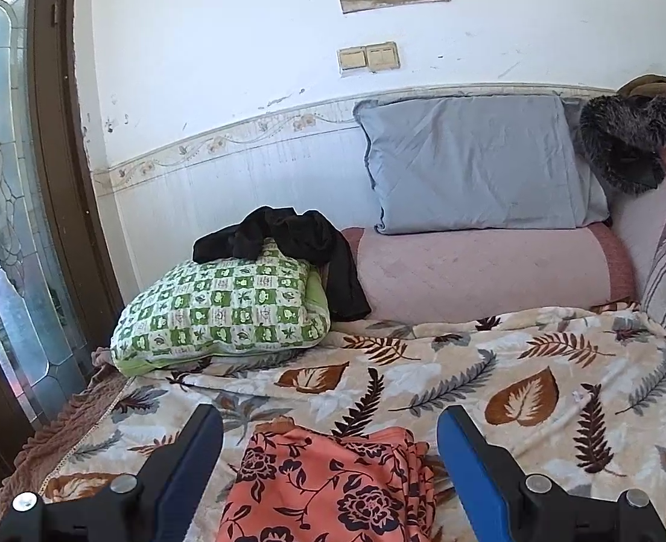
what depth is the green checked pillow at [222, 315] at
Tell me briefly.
29.0 inches or so.
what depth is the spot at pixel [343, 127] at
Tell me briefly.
40.2 inches or so.
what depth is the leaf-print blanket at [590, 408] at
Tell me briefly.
18.2 inches or so.
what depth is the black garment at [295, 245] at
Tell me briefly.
34.8 inches or so.
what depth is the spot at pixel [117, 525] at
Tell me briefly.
2.2 inches or so.
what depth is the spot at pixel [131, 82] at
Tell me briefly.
42.9 inches or so.
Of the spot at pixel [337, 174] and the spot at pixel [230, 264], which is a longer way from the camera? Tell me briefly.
The spot at pixel [337, 174], it's more distant.
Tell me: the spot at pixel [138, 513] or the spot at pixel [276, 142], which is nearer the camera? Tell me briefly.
The nearer one is the spot at pixel [138, 513].
